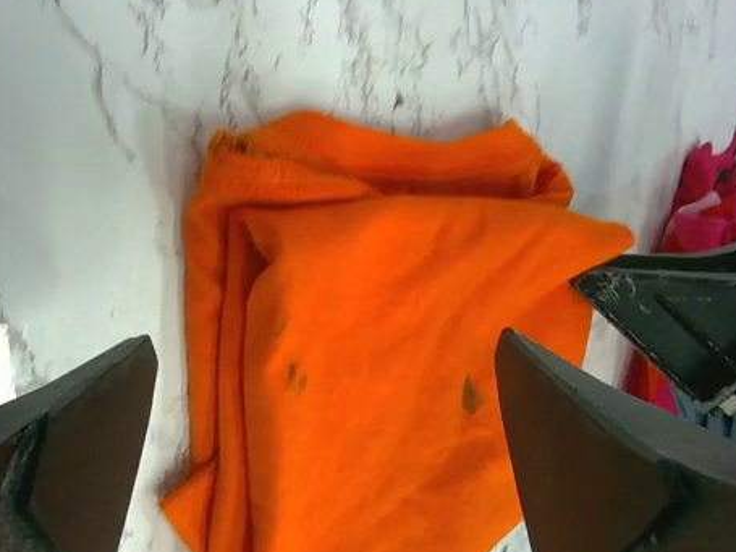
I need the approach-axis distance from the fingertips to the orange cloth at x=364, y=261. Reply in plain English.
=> 2.2 inches along the approach axis.
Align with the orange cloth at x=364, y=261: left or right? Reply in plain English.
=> The answer is right.
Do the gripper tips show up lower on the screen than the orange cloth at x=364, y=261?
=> Yes.
